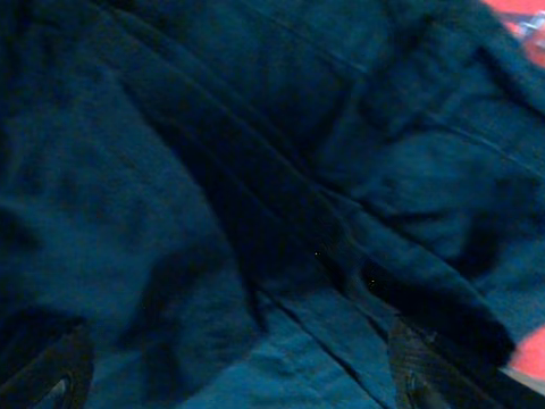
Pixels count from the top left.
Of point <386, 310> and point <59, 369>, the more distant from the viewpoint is point <386, 310>.
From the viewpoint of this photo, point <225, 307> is 114 mm away.
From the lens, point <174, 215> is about 117 mm away.
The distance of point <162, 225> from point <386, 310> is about 74 mm.
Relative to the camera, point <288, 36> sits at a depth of 125 mm.
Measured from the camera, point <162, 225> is 117 mm away.
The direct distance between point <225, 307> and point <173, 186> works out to 41 mm.
